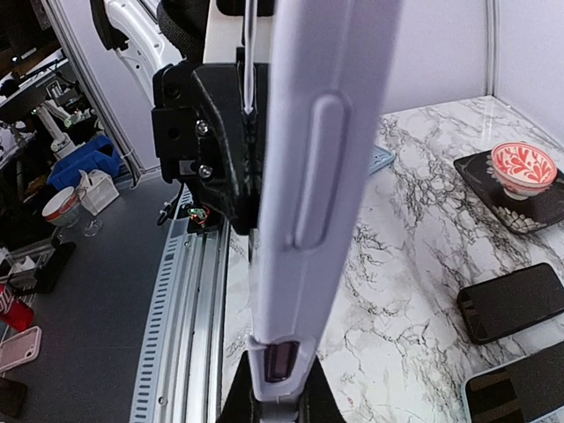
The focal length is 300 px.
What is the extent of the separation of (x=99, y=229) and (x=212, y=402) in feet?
1.73

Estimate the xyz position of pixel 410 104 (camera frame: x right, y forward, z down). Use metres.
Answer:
(0.355, 0.713, -0.276)

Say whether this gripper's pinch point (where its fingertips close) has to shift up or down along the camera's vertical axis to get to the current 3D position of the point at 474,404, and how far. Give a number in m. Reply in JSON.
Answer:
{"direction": "down", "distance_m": 0.140}

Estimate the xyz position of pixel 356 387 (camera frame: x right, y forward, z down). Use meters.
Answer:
(0.087, 0.278, 0.189)

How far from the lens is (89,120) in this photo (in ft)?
3.50

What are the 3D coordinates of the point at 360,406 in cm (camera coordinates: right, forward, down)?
(8.9, 26.0, 20.3)

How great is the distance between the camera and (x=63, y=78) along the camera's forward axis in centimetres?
72.7

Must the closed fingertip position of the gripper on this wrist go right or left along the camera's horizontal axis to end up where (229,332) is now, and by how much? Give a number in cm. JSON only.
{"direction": "left", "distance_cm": 6.0}

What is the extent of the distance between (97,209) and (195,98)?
728mm

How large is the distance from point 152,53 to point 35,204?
9.741 feet

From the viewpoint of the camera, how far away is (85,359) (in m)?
0.38

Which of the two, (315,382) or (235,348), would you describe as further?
(235,348)

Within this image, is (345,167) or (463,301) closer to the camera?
(345,167)

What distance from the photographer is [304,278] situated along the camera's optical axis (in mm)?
49

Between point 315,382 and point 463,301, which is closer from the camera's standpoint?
point 315,382

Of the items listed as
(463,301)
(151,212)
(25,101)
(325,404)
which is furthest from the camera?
(25,101)

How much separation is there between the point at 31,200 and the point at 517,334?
3304 mm

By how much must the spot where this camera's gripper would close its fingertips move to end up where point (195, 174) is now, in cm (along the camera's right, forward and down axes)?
(-4.2, 6.0, -7.0)

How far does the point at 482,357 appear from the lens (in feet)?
0.82

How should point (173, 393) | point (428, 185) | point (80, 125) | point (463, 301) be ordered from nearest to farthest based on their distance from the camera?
point (463, 301) < point (173, 393) < point (428, 185) < point (80, 125)

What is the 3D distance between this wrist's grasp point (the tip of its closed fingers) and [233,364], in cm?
28.2

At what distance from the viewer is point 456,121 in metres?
0.59

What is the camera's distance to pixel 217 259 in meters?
0.48

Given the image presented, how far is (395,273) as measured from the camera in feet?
1.21

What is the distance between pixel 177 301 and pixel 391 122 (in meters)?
0.58

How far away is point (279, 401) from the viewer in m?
0.07

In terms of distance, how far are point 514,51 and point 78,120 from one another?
1495 mm
